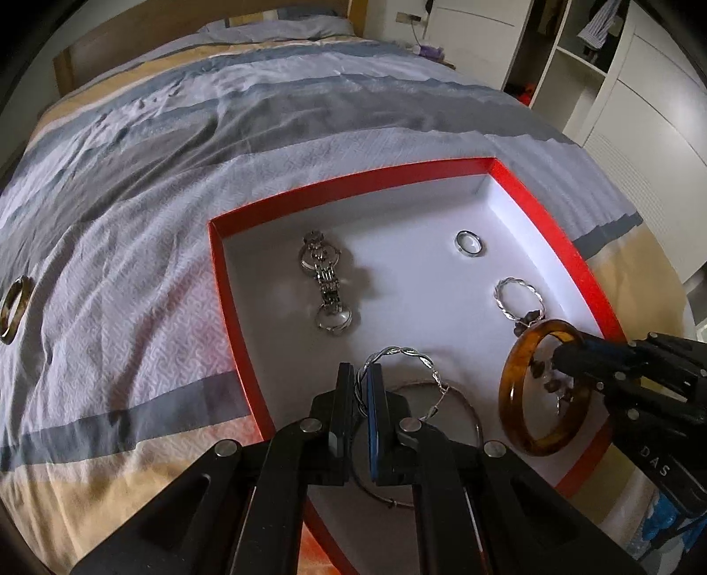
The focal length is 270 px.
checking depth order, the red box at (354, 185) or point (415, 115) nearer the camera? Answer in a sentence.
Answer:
Of the red box at (354, 185) and point (415, 115), nearest the camera position is the red box at (354, 185).
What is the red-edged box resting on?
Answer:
A bed with striped bedding
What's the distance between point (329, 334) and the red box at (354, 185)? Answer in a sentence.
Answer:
The 3D distance between point (329, 334) and the red box at (354, 185) comes to 8.4 cm.
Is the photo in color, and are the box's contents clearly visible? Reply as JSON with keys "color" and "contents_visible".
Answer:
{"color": true, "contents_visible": true}
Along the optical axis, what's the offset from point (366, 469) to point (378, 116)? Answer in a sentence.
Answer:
The difference in camera distance, point (378, 116) minus point (366, 469), is 15.1 cm.
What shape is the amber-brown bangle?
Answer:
It is a round ring with an open center.
